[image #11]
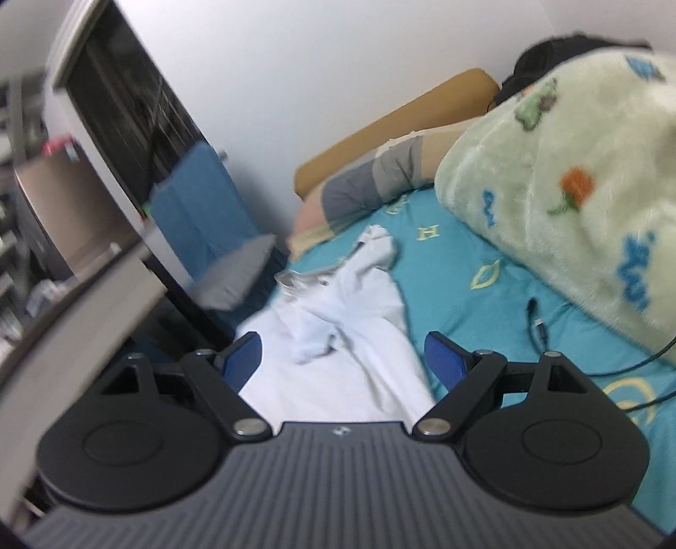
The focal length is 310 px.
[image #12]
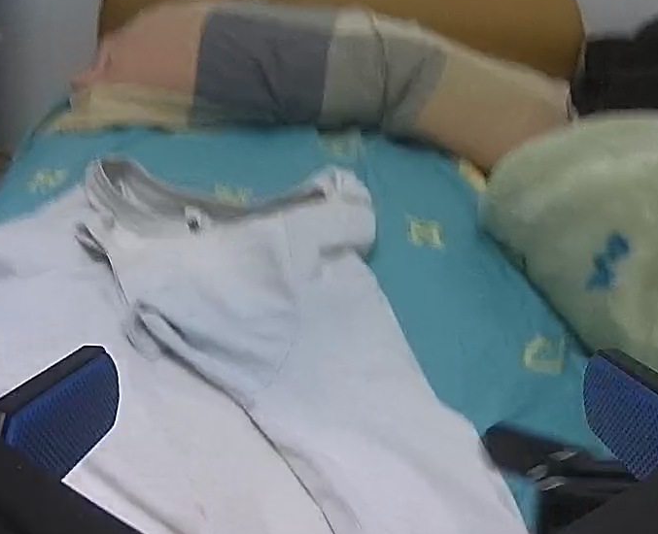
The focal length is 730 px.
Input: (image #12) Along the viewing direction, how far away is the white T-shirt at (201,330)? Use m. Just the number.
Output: 0.539
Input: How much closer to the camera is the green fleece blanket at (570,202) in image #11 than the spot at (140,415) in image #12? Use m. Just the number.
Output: 0.218
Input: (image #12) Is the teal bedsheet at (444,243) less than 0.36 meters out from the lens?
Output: nope
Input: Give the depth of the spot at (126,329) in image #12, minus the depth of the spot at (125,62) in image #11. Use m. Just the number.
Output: -0.716
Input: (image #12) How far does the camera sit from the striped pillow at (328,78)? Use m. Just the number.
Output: 0.923
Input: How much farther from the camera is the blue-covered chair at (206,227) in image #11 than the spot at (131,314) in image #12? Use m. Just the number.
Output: 0.845
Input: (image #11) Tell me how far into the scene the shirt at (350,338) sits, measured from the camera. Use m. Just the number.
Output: 0.434
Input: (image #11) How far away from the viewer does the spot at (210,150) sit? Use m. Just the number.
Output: 1.185
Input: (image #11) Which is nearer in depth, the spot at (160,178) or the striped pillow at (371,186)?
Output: striped pillow at (371,186)
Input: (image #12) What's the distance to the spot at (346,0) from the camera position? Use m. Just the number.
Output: 1.157
